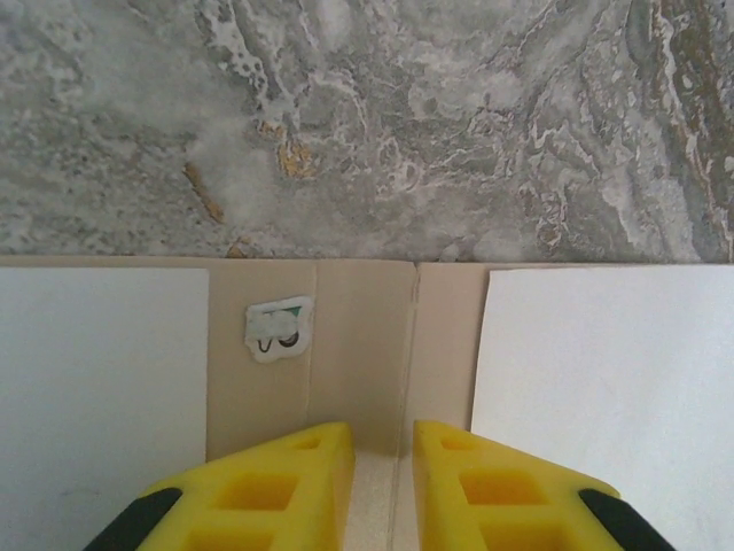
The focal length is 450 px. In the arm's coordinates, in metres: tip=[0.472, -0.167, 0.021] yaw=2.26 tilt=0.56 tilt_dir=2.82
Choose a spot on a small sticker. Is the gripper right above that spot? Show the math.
Small sticker: at (275, 330)
Going straight down, the gripper lands at: (369, 436)
Error right in the image ≈ -0.020 m
Error up in the image ≈ 0.027 m
Image right, in the arm's axes = (cos(yaw), sin(yaw)) = (cos(2.26), sin(2.26)) = (-0.636, 0.772)
Image up, in the arm's axes = (-sin(yaw), cos(yaw)) = (-0.772, -0.636)
Move = error right × image right + error up × image up = -0.020 × (-0.636, 0.772) + 0.027 × (-0.772, -0.636) = (-0.008, -0.033) m
New position = tip + move = (0.472, -0.167) + (-0.008, -0.033) = (0.464, -0.200) m
Distance to move = √((-0.008)² + (-0.033)²) = 0.034 m
Lined up (within 0.02 m)? 0.034 ≥ 0.02, so no
